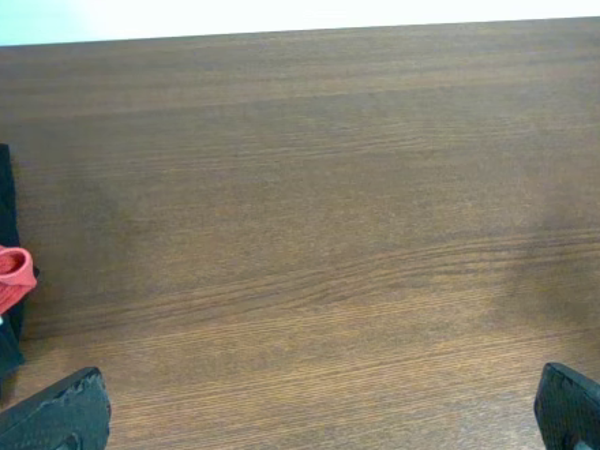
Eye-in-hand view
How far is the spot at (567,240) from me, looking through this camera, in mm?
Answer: 431 millimetres from the camera.
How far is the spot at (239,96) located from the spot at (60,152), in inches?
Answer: Just about 8.1 inches.
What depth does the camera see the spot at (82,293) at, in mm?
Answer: 387 millimetres, roughly.
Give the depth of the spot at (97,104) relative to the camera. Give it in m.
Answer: Looks like 0.528 metres.
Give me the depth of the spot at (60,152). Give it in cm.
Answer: Around 48.3 centimetres.
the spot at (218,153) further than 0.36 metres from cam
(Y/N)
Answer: Y
